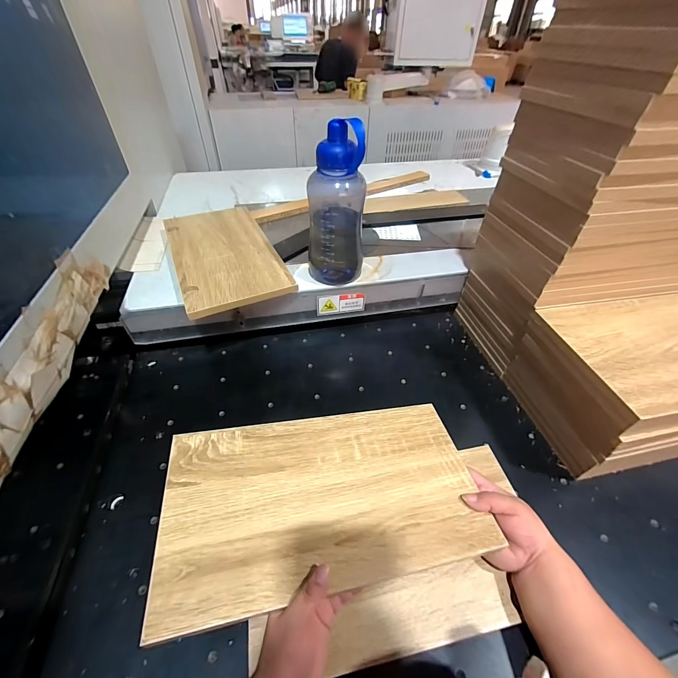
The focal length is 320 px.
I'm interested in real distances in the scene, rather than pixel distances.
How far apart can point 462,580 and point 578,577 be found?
0.389 ft

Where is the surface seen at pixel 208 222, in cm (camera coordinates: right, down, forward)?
(-30.3, -27.0, 74.6)

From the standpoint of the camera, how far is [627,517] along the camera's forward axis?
1.446 ft

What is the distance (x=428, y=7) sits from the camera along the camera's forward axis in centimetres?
204.0

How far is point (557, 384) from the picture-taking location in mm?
482

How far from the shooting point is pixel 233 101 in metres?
2.217

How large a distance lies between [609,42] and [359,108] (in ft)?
6.976

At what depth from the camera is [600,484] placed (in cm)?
47.2

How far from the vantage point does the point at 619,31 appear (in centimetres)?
33.3

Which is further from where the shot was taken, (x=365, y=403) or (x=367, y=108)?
(x=367, y=108)

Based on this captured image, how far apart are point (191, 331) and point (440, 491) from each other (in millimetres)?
520

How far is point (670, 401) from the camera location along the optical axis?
0.380m

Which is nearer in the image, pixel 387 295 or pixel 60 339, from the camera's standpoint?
pixel 60 339

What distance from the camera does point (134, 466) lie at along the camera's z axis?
492 mm

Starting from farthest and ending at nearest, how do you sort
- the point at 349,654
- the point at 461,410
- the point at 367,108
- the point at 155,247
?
the point at 367,108, the point at 155,247, the point at 461,410, the point at 349,654

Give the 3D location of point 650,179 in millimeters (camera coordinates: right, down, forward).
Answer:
(370, -189, 380)

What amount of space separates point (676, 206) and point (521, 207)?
0.181 meters

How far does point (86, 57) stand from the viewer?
1.931 ft

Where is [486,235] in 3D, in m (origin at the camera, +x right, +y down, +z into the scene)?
(0.273, -0.191, 0.593)

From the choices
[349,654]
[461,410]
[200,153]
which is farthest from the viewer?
[200,153]

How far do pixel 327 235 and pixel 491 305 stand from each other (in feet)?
1.102

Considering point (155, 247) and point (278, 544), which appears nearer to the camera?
point (278, 544)

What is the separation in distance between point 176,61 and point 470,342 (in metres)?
1.922
